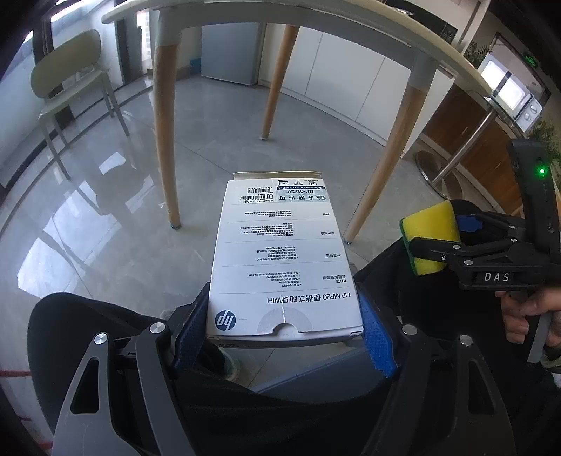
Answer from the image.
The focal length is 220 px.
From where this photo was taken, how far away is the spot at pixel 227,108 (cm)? Approx. 116.1 cm
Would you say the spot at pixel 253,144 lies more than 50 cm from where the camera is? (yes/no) Yes
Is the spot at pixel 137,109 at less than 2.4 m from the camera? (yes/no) Yes
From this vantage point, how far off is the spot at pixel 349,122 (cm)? Approx. 126.4 cm
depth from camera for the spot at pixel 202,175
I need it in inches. Approx. 34.5 in
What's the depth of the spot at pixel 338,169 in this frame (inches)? Approx. 40.9 in
